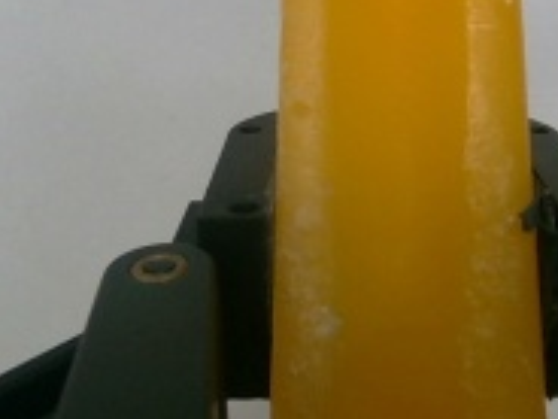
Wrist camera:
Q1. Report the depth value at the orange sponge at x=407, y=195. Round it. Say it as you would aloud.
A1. eight centimetres

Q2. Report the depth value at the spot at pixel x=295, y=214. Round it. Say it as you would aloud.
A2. eight centimetres

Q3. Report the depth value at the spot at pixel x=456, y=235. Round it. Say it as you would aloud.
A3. eight centimetres

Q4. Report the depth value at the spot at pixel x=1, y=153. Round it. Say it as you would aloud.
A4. nineteen centimetres

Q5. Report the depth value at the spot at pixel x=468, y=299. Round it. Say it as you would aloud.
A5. eight centimetres

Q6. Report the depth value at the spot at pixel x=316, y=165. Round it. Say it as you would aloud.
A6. eight centimetres

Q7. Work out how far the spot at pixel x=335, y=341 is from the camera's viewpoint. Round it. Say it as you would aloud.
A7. eight centimetres

